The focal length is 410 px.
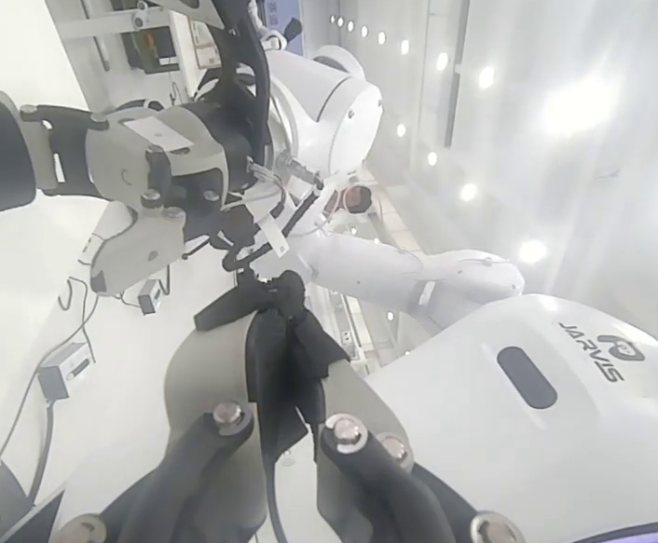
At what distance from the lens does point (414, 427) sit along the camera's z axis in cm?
37.1

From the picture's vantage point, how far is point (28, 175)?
0.22 m

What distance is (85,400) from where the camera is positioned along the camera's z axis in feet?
5.29

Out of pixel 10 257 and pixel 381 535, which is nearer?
pixel 381 535

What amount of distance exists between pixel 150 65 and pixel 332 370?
330.7cm

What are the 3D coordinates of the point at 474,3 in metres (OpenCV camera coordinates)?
(1.726, -3.188, 5.733)

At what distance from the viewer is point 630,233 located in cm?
414.1

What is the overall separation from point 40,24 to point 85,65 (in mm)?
1894

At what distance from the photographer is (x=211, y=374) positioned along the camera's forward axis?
10.6cm

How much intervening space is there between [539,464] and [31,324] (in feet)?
1.65

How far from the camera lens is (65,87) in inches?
24.64

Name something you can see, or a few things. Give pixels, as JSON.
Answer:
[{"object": "zip tie", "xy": [278, 524]}]

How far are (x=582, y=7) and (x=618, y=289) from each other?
8.729ft

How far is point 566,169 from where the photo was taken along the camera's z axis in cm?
470.5

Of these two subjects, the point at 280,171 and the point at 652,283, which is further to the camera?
the point at 652,283

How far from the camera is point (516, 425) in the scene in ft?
1.10

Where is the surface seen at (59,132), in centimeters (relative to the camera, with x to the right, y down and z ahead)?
(-14.5, -7.2, 22.3)

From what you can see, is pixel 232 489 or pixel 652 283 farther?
pixel 652 283
